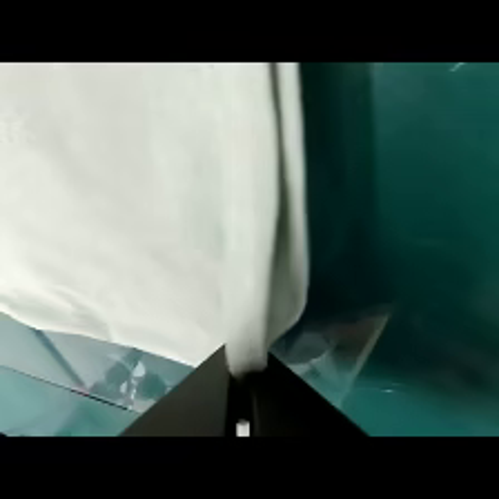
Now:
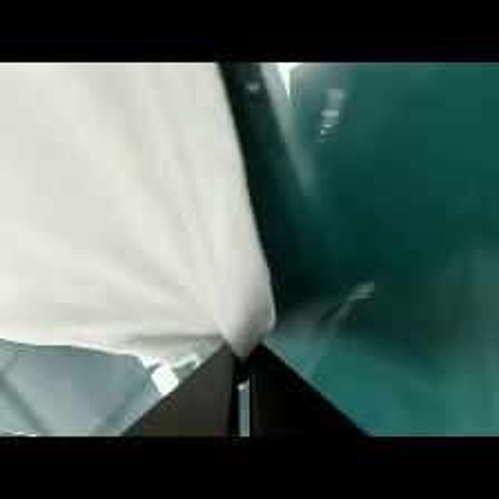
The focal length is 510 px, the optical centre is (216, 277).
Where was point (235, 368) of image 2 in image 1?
on the gripper
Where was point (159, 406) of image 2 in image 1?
on the gripper
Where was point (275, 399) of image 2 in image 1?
on the gripper
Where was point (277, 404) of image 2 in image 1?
on the gripper
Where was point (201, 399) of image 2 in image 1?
on the gripper
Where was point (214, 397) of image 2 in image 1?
on the gripper
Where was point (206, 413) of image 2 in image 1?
on the gripper
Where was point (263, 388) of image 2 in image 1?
on the gripper
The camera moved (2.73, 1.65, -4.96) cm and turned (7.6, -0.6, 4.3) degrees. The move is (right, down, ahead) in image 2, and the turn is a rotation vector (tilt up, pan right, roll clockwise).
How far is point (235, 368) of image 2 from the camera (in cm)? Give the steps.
Same point in image 1: it moves with the camera, so can't triangulate
Estimated depth ~ 14.3 cm
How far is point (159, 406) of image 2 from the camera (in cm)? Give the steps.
Same point in image 1: it moves with the camera, so can't triangulate
Estimated depth ~ 11.7 cm
